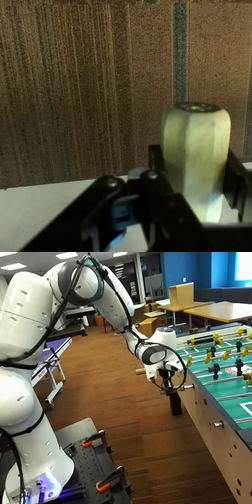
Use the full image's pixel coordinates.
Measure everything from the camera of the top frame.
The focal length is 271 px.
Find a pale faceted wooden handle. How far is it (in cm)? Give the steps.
Position in the image: (196, 159)
Endpoints: (163, 159), (225, 164)
Apparent span = √((225 − 163)² + (164 − 159)²) = 62 px
Real span ≈ 3.4 cm
Distance = focal length × real span ÷ apparent span = 271 × 3.4 ÷ 62 = 14.9 cm
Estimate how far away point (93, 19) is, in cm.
86.5
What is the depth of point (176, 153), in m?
0.145
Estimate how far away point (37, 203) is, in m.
0.350
